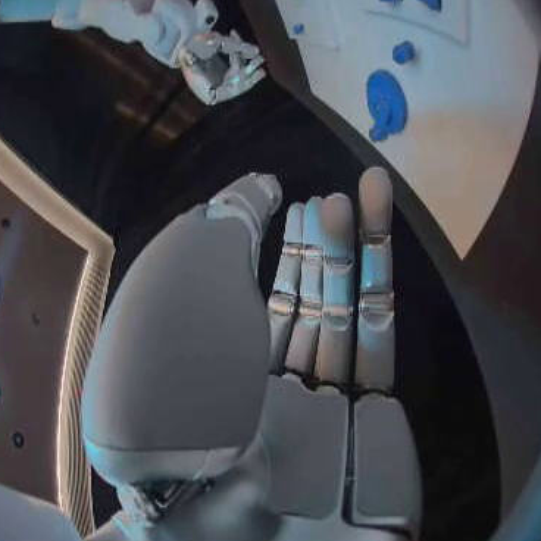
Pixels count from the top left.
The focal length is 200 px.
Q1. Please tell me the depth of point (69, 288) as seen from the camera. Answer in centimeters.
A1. I'd estimate 93.6 centimeters.

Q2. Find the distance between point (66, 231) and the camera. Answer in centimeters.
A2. 96.3 centimeters.

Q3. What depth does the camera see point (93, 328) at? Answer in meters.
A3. 1.023 meters or so.

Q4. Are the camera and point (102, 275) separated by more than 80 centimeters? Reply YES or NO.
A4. YES.

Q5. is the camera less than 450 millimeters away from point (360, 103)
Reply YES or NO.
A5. YES.

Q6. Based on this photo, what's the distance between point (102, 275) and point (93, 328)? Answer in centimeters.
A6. Straight line: 34.4 centimeters.

